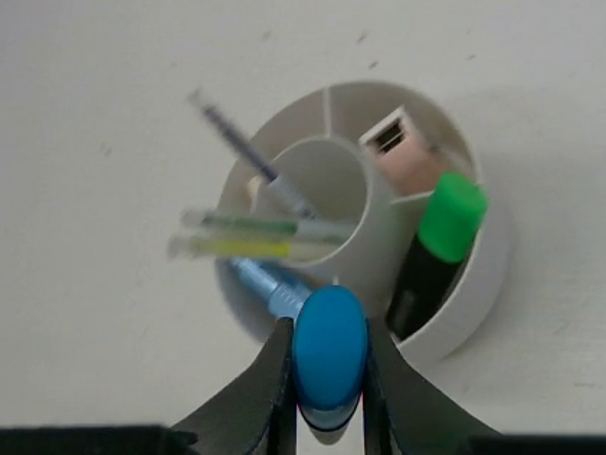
How much distance separates the camera from the spot at pixel (x=459, y=258)? Give it in centimeters. Reply in plain English.
Relative to the camera, the spot at pixel (x=459, y=258) sits at a depth of 24.9 cm.
The spot at pixel (x=272, y=373) — depth? Give it in centimeters. Reply in plain English.
From the lens, the spot at pixel (x=272, y=373) is about 10.4 cm away.
How far is the spot at pixel (x=251, y=320) to the spot at pixel (x=459, y=258)? Give it in centimeters. Reply in plain English.
The real-world distance between the spot at pixel (x=251, y=320) and the spot at pixel (x=459, y=258) is approximately 11.3 cm.
For this photo, is the spot at pixel (x=218, y=380) or the spot at pixel (x=251, y=320) closer to the camera? Reply in plain English.
Between the spot at pixel (x=218, y=380) and the spot at pixel (x=251, y=320), the one that comes first in depth is the spot at pixel (x=251, y=320).
Depth of the spot at pixel (x=79, y=356) from the viewer? Give it in centimeters. Reply in plain English.
Looking through the camera, the spot at pixel (x=79, y=356) is about 47.4 cm away.
